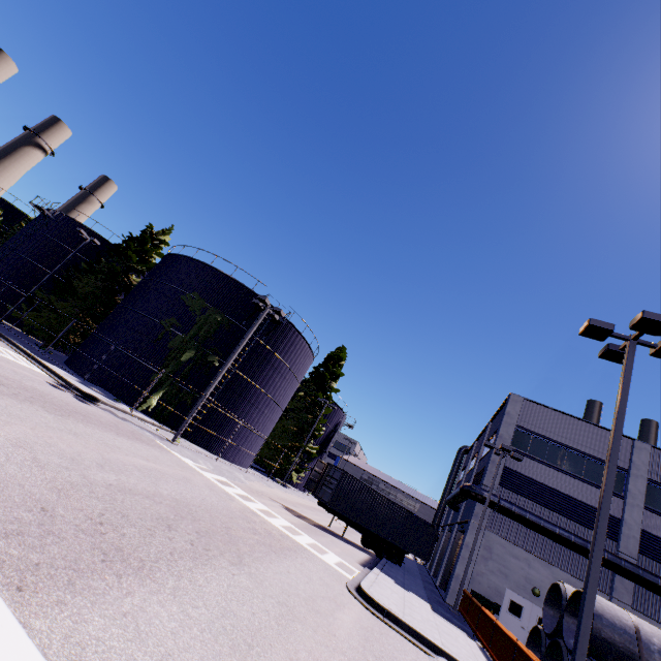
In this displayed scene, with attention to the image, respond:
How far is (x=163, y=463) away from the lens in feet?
43.0

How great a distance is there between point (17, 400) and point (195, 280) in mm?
18396

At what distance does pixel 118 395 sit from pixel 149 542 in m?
20.5

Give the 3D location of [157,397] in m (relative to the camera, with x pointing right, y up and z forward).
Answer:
(-11.72, -4.51, 22.39)

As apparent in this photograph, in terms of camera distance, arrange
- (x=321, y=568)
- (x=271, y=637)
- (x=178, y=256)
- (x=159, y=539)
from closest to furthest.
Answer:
(x=271, y=637)
(x=159, y=539)
(x=321, y=568)
(x=178, y=256)

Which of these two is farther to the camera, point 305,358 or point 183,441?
point 305,358

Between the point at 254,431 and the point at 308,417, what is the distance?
38.1 ft

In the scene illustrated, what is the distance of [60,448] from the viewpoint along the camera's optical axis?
8062 millimetres

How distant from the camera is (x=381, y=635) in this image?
336 inches

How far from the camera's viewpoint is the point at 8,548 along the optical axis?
12.8ft

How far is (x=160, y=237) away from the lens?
116 feet

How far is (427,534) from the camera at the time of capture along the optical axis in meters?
25.7

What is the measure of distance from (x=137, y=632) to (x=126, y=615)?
0.29 m

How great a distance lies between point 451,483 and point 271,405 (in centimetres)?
2931

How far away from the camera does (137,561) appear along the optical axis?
5.27 m

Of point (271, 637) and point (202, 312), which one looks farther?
point (202, 312)

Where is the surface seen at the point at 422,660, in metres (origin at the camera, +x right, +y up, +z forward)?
(2.39, -8.52, 8.53)

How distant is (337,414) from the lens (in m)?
47.9

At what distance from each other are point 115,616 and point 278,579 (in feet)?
17.0

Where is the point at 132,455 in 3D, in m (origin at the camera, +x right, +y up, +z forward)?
(-6.83, -4.33, 11.41)

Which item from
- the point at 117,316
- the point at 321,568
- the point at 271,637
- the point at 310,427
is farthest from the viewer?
the point at 310,427

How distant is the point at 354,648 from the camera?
6852 millimetres

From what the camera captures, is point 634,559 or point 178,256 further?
point 178,256
